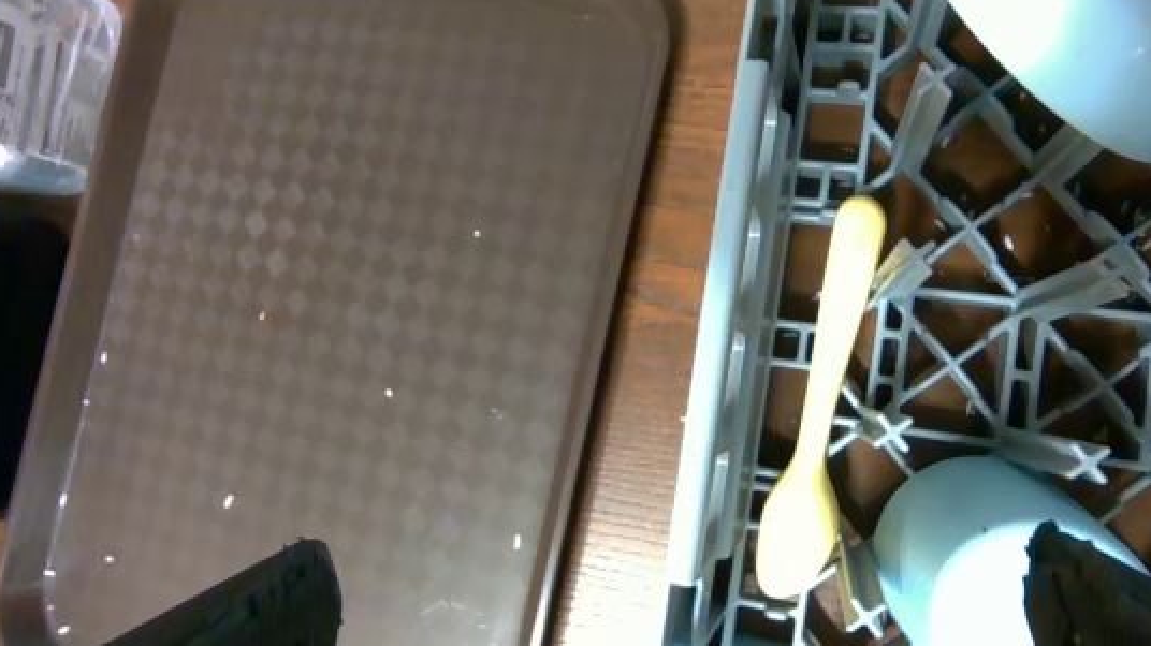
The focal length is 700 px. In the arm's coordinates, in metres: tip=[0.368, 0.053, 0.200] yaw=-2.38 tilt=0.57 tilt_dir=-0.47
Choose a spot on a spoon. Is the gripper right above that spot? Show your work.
Spoon: at (795, 541)
Where the gripper would land: (767, 477)
Error right in the picture ~ 0.011 m
Error up in the picture ~ -0.023 m
Picture right, in the arm's axes = (cos(yaw), sin(yaw)) = (cos(-2.38), sin(-2.38)) = (-0.724, -0.690)
Picture up, in the arm's axes = (-sin(yaw), cos(yaw)) = (0.690, -0.724)
Move = error right * picture right + error up * picture up = 0.011 * (-0.724, -0.690) + (-0.023) * (0.690, -0.724) = (-0.024, 0.009) m
Goal = tip + move = (0.368, 0.053) + (-0.024, 0.009) = (0.344, 0.062) m
Length of the move = sqrt((-0.024)**2 + 0.009**2) = 0.026 m
Lined up (within 0.02 m)? 0.026 >= 0.02, so no
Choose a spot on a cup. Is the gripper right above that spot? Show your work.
Cup: at (1130, 37)
Where the gripper would land: (767, 477)
Error right in the picture ~ 0.102 m
Error up in the picture ~ 0.125 m
Picture right, in the arm's axes = (cos(yaw), sin(yaw)) = (cos(-2.38), sin(-2.38)) = (-0.724, -0.690)
Picture up, in the arm's axes = (-sin(yaw), cos(yaw)) = (0.690, -0.724)
Move = error right * picture right + error up * picture up = 0.102 * (-0.724, -0.690) + 0.125 * (0.690, -0.724) = (0.012, -0.161) m
Goal = tip + move = (0.368, 0.053) + (0.012, -0.161) = (0.380, -0.108) m
Length of the move = sqrt(0.012**2 + (-0.161)**2) = 0.161 m
Lined up (within 0.02 m)? 0.161 >= 0.02, so no
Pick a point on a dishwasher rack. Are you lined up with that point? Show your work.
Dishwasher rack: at (838, 56)
Where the gripper would land: (767, 477)
Error right in the picture ~ 0.031 m
Error up in the picture ~ 0.174 m
Picture right, in the arm's axes = (cos(yaw), sin(yaw)) = (cos(-2.38), sin(-2.38)) = (-0.724, -0.690)
Picture up, in the arm's axes = (-sin(yaw), cos(yaw)) = (0.690, -0.724)
Move = error right * picture right + error up * picture up = 0.031 * (-0.724, -0.690) + 0.174 * (0.690, -0.724) = (0.098, -0.147) m
Goal = tip + move = (0.368, 0.053) + (0.098, -0.147) = (0.466, -0.094) m
Length of the move = sqrt(0.098**2 + (-0.147)**2) = 0.177 m
Lined up (within 0.02 m)? 0.177 >= 0.02, so no
